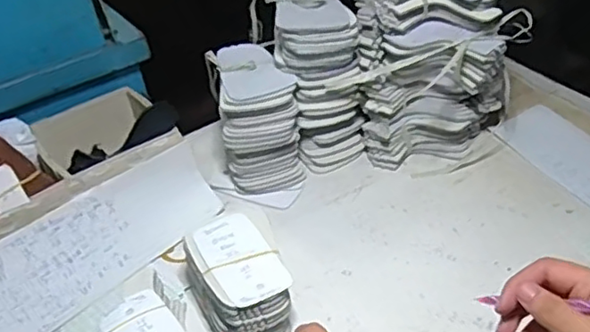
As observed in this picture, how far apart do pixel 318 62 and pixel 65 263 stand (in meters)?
0.31

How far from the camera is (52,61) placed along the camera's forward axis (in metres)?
0.65

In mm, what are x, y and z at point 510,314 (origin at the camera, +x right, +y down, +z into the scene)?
(157, 108, 424)

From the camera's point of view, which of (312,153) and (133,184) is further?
(312,153)

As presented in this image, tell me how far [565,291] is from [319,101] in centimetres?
34.1

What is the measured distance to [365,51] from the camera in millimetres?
663

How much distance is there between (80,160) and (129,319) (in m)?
0.20

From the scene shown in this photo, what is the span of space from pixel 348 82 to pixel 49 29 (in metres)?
0.29

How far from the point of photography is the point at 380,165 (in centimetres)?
69.5

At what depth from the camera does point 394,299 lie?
55.2cm

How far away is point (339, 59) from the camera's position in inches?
25.19

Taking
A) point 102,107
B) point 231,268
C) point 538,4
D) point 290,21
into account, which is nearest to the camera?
point 231,268

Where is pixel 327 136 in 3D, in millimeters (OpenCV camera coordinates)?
(39, -33, 713)

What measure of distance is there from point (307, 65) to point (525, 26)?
0.23 metres

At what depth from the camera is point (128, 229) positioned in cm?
61.7

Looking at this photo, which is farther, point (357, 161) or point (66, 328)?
point (357, 161)

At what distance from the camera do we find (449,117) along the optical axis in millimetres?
673

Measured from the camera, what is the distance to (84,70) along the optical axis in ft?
2.20

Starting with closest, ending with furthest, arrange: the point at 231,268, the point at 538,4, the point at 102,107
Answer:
the point at 231,268 → the point at 102,107 → the point at 538,4

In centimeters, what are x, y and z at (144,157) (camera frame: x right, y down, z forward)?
(-14.3, -0.7, 62.6)

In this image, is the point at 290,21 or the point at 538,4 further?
the point at 538,4

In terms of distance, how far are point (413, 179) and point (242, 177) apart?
189mm

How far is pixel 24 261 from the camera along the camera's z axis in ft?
1.84
